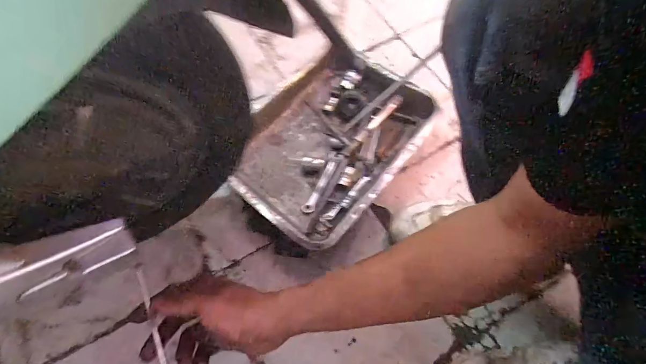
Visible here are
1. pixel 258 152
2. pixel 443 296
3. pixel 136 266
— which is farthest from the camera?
pixel 258 152

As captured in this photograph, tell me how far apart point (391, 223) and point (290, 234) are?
181 mm

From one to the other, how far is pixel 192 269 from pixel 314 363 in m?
0.253

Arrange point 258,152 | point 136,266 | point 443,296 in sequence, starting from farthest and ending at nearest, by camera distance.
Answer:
point 258,152, point 136,266, point 443,296

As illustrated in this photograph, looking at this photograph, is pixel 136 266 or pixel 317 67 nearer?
pixel 136 266

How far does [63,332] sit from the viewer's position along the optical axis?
539 mm

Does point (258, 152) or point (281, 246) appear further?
point (258, 152)

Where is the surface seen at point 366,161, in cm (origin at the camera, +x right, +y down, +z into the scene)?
(8.4, -3.9, 65.7)

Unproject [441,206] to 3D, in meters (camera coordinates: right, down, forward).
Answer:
(0.204, 0.042, 0.586)

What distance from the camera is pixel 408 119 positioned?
0.682 m

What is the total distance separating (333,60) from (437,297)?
53.0 cm

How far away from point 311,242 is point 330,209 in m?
0.094

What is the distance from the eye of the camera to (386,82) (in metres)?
0.705

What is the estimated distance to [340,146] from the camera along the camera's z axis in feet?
2.188

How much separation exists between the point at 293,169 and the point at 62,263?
407mm

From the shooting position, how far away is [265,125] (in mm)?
677

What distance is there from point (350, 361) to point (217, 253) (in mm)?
289

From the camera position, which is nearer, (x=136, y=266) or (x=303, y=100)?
(x=136, y=266)

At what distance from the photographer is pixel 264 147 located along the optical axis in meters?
0.675

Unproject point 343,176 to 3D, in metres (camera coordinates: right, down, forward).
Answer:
(0.038, -0.010, 0.634)

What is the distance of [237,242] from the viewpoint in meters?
0.624

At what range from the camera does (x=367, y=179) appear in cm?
64.7

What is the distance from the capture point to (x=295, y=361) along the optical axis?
53.4 centimetres
